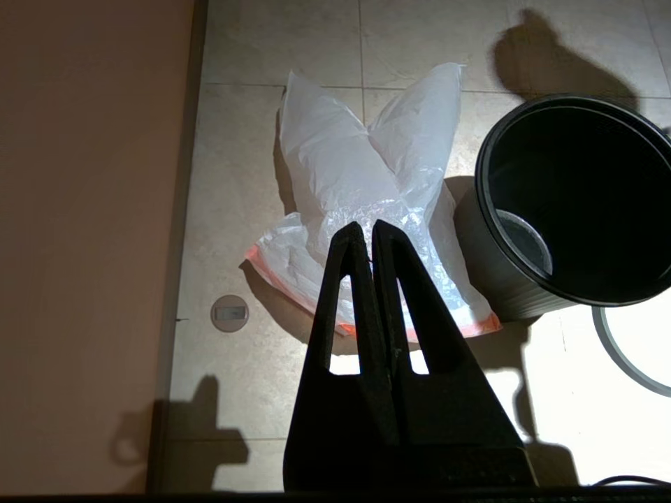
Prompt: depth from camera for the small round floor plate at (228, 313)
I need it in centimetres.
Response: Somewhere near 76.4 cm.

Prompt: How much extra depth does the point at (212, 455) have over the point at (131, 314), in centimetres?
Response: It's 12.0 cm farther away.

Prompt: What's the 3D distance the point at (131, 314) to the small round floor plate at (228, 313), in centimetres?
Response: Roughly 21.6 cm in a straight line.

